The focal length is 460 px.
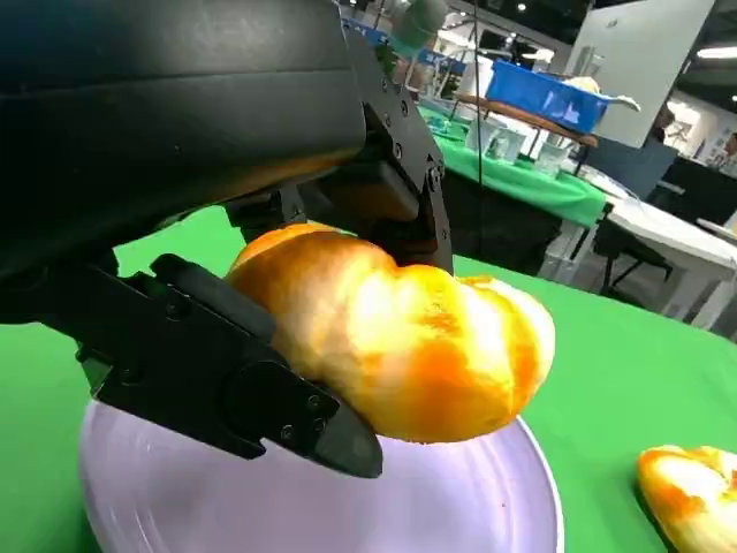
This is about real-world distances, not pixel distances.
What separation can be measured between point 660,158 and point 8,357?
70.97 inches

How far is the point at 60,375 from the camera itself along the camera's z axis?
8.04 inches

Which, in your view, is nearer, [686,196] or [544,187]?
[544,187]

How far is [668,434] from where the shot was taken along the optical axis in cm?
32.0

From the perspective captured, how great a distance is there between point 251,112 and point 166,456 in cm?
15.8

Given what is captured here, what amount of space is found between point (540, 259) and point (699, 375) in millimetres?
502

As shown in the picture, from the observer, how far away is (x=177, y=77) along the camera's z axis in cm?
6.0

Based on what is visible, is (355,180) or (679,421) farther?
(679,421)

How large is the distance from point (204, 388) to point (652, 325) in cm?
58.1

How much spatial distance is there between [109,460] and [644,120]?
1229 mm

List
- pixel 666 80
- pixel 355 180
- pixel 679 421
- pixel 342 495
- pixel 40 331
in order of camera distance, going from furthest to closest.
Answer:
pixel 666 80, pixel 679 421, pixel 40 331, pixel 342 495, pixel 355 180

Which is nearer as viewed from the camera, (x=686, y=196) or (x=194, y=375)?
(x=194, y=375)

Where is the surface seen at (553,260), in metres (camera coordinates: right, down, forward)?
(0.365, -0.036, 0.927)

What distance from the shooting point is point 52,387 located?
0.196 metres

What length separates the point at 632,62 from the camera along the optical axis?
114.8cm

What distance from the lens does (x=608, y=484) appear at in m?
0.252

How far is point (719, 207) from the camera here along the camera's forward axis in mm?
3332

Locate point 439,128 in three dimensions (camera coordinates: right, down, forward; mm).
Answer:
(135, -316, 952)

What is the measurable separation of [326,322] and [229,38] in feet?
0.211

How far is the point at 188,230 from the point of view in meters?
0.384

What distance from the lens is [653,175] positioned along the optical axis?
1547mm

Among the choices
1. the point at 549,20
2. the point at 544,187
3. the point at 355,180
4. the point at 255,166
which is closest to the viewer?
the point at 255,166

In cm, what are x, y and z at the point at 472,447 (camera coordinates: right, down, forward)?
(5.1, 8.9, 23.6)
